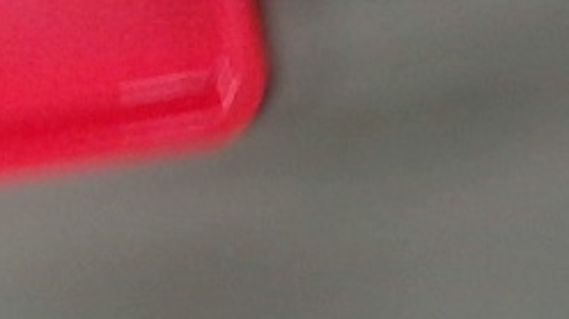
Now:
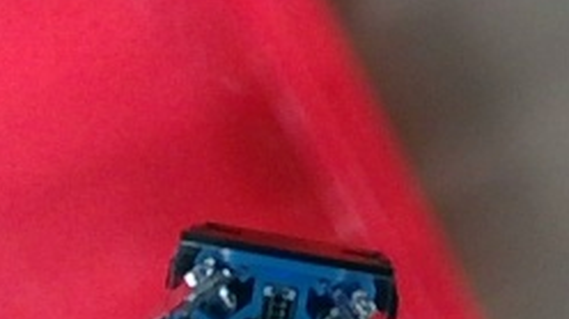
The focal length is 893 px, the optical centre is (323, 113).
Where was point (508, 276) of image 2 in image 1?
[287, 35]
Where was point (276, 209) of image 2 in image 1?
out of view
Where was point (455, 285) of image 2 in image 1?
[244, 9]
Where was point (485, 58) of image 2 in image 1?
out of view
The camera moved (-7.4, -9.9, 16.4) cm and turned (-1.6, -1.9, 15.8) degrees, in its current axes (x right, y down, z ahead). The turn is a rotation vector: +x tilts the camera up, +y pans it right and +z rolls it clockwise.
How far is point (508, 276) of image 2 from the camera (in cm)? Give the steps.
In image 1: (287, 35)
Lens distortion: small
With the camera's turn undone = (287, 35) rotated by (1.6, 1.9, -15.8) degrees = (293, 19)
Parallax in y = 19 − 276 = -257 px
Pixels from centre = 19 − 113 = -94 px
Depth = (focal length × move down − pixels from centre × move ahead) / parallax = (893 × (-9.9) − (-94) × 16.4) / (-257) = (-8840.7 − (-1541.6)) / (-257) = -7299.1 / (-257) = 28.4 cm
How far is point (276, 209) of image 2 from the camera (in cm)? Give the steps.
In image 1: out of view, so can't triangulate
Depth ≈ 27.0 cm
